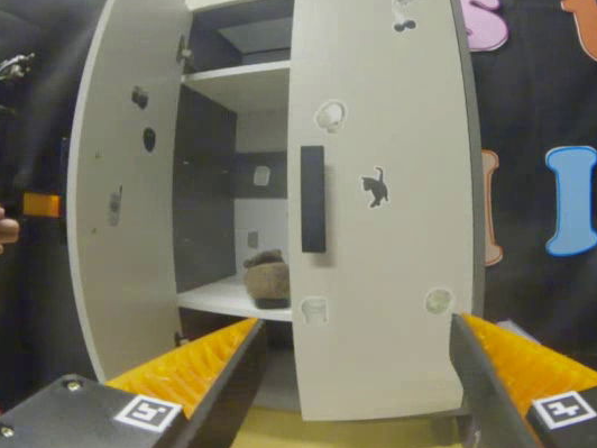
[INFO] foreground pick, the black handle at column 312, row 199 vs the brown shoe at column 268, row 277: The black handle
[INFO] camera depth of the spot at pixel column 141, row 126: 50.2cm
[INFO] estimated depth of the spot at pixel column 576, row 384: 7.5cm
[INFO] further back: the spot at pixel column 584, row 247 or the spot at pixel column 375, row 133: The spot at pixel column 584, row 247
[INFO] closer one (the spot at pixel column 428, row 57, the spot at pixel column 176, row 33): The spot at pixel column 428, row 57
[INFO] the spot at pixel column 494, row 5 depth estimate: 67.2cm
